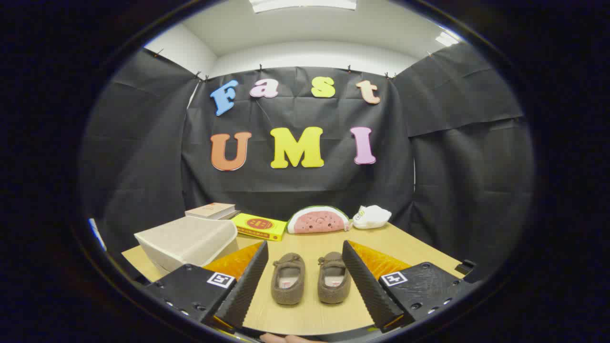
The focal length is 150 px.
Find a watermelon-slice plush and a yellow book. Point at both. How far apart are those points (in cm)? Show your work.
Watermelon-slice plush: at (319, 220), depth ≈ 68.3 cm
Yellow book: at (259, 227), depth ≈ 63.6 cm
Difference in the image plane ≈ 27.6 cm
Depth difference = 68.3 − 63.6 = 4.7 cm
Straight-line distance = √(difference in the image plane² + depth difference²) = √(27.6² + 4.7²) = 28.0 cm
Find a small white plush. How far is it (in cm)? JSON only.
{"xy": [372, 216], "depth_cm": 68.0}
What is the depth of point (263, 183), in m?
1.008
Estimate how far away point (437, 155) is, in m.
0.773
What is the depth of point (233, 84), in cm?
105.0
